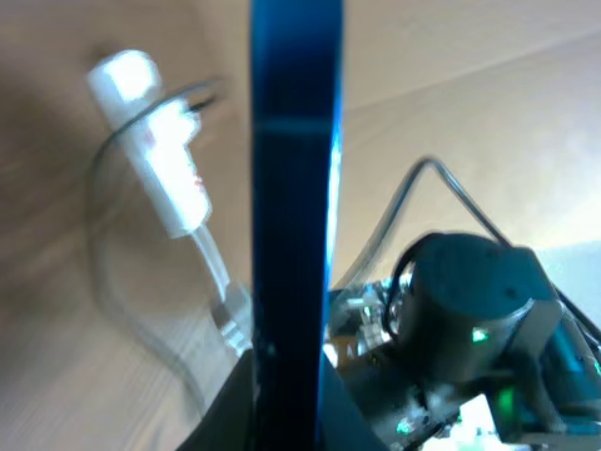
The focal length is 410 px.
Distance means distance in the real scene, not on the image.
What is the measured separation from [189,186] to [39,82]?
0.640 ft

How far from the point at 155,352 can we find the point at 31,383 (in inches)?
5.64

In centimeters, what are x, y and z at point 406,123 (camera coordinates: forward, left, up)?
(83.2, -21.4, 20.7)

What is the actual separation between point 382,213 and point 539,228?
1.094 feet

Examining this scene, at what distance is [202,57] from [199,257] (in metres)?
0.404

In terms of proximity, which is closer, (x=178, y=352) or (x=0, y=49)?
(x=0, y=49)

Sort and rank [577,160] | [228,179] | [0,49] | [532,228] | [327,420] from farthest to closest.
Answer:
[532,228]
[577,160]
[228,179]
[0,49]
[327,420]

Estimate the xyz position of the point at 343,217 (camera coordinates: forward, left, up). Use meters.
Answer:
(0.951, -0.099, 0.019)

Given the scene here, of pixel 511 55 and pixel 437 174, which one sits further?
pixel 437 174

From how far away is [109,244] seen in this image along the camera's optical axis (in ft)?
1.247

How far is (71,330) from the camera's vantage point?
313 mm

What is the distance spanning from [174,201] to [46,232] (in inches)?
6.65

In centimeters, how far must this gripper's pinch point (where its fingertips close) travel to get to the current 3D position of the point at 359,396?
15.7

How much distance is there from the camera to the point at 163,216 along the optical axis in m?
0.477

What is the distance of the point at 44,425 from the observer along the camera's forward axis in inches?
10.73

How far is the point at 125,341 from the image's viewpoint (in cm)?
37.0

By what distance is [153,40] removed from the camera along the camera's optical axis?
1.860 ft

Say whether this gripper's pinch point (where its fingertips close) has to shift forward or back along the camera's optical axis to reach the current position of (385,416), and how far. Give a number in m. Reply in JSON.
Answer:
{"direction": "forward", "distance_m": 0.137}

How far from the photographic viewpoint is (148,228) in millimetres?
448

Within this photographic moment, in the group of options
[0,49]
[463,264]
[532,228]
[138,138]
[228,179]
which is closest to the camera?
[463,264]

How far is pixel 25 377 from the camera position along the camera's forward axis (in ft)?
0.878

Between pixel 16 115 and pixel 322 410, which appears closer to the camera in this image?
pixel 322 410

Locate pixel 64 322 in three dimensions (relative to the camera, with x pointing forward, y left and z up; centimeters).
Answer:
(30.8, 18.4, -7.6)

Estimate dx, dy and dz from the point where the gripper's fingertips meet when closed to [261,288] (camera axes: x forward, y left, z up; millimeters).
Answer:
(-38, 1, 25)

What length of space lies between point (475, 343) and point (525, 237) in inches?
31.82

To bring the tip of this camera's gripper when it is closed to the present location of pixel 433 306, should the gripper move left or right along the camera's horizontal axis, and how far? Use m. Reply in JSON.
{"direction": "right", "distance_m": 0.069}

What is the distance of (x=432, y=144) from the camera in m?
0.843
